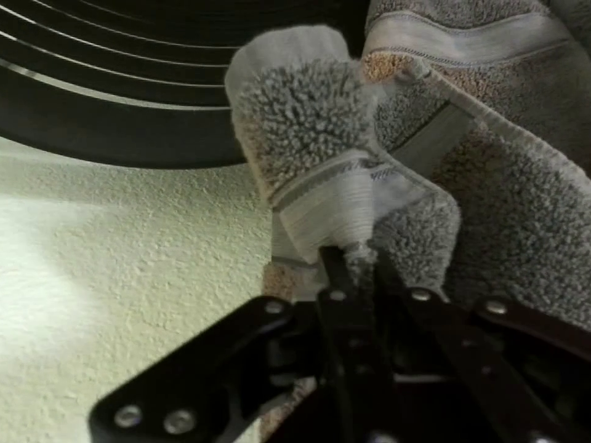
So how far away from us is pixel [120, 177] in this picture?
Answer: In camera coordinates, pixel [120, 177] has a depth of 0.47 m.
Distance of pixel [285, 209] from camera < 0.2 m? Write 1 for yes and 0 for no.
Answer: 1
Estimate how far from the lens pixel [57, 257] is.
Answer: The depth of pixel [57, 257] is 0.40 m.
